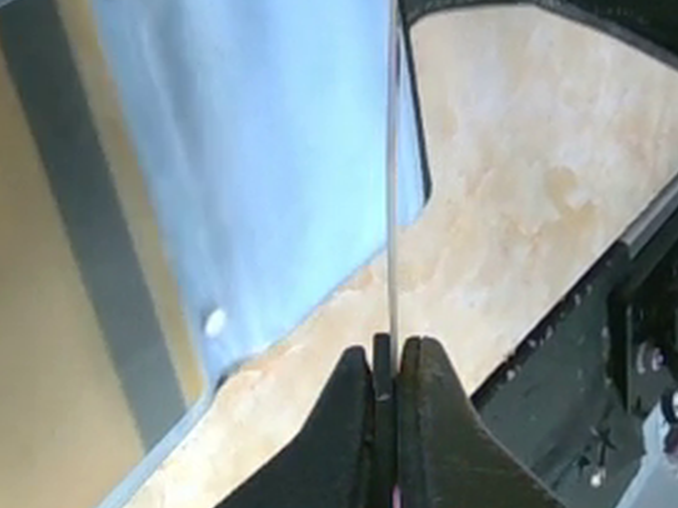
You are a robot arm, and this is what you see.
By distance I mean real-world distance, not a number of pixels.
(1) How far is it from the spot at (x=416, y=441) over to the spot at (x=656, y=266)?
Solution: 353 millimetres
(2) What's the z-distance of the spot at (x=28, y=254) from the camera?
Solution: 171 millimetres
(3) camera to the spot at (x=434, y=161) distance pls
Solution: 290 millimetres
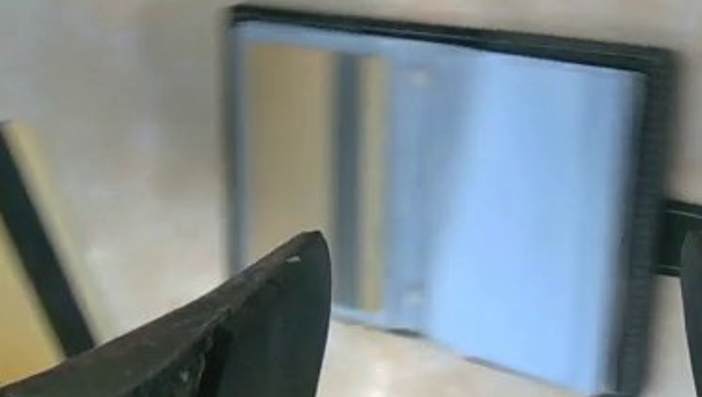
(4) How far is it from the spot at (x=454, y=174) over to the spot at (x=341, y=238)?
Solution: 50 millimetres
(5) What's the z-distance of the spot at (x=192, y=93) from the camera?
Solution: 316 millimetres
(6) camera to the spot at (x=373, y=371) distance pls
Solution: 296 millimetres
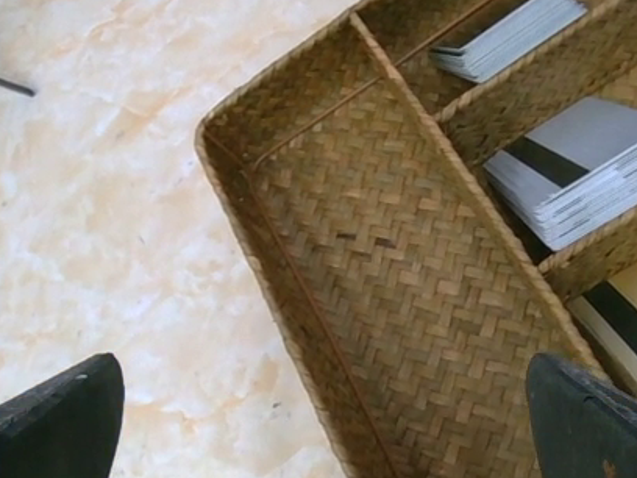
(7) How far is it from the spot at (x=598, y=346) over to the spot at (x=626, y=86)?
Solution: 139 millimetres
(8) What's the z-distance of the spot at (x=74, y=161) from the camera?
Solution: 469 millimetres
(9) camera to the spot at (x=122, y=77) distance pls
Solution: 479 millimetres
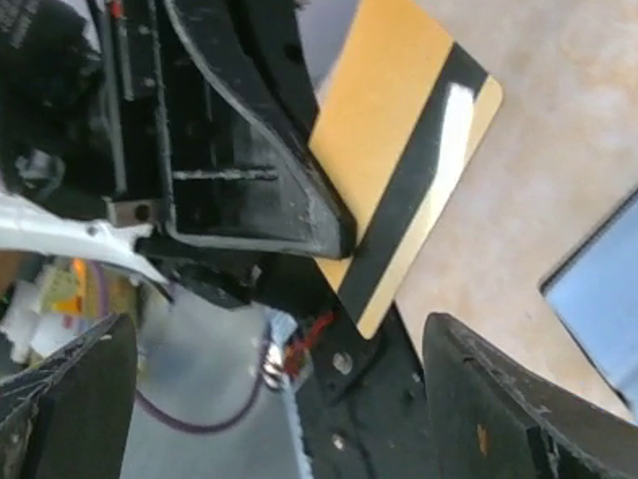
(10) How far is it from the spot at (x=132, y=49) over to the spot at (x=432, y=470)?
Solution: 285 millimetres
(11) What's the z-distance of the spot at (x=432, y=470) from the camera?
Solution: 400 millimetres
(12) camera to the spot at (x=30, y=125) distance pls
Solution: 305 millimetres
